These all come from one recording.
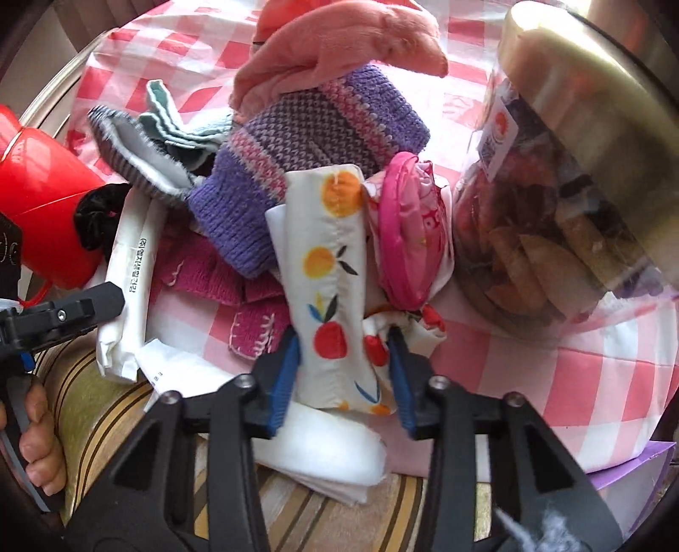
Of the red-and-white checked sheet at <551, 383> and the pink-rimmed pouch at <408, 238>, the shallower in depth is the pink-rimmed pouch.
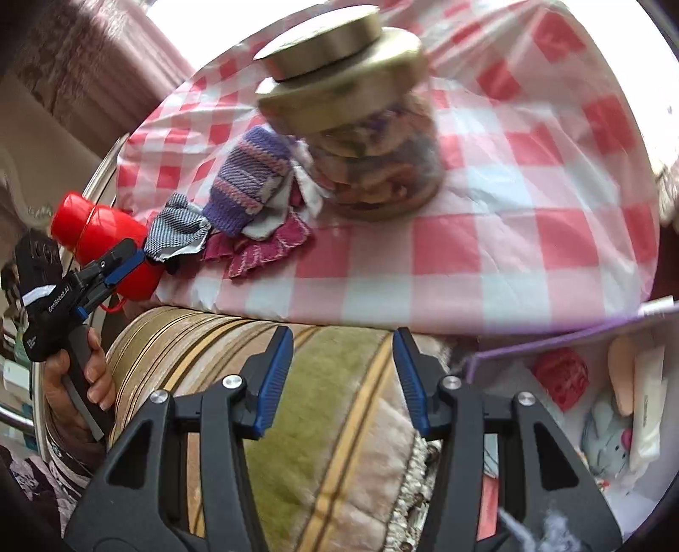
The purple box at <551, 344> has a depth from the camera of 0.129 m.
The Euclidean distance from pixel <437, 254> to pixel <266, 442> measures 0.182 m.
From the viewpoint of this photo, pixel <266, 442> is 0.120 m away.
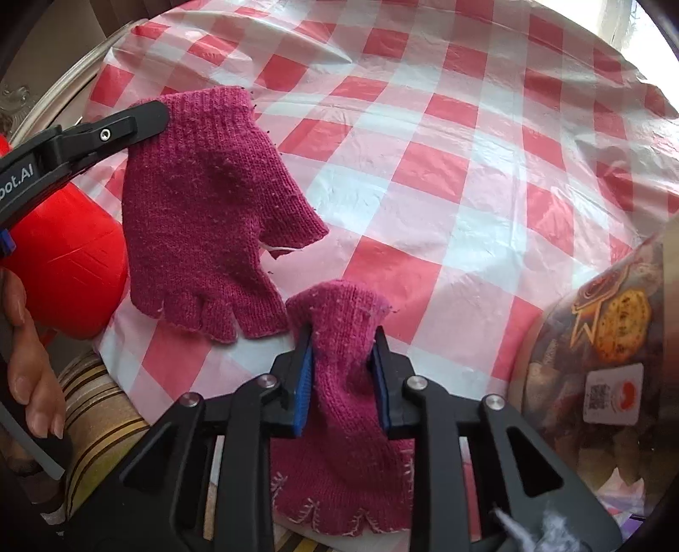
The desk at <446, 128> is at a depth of 0.215 m.
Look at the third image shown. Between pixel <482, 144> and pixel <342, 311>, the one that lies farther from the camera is pixel <482, 144>.
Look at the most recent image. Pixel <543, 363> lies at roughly 0.100 m from the camera.
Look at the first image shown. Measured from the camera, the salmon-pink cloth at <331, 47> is 0.071 m away.
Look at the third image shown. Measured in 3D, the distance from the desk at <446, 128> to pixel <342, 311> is 0.211 m.
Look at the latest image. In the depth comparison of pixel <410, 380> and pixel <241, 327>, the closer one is pixel <410, 380>.
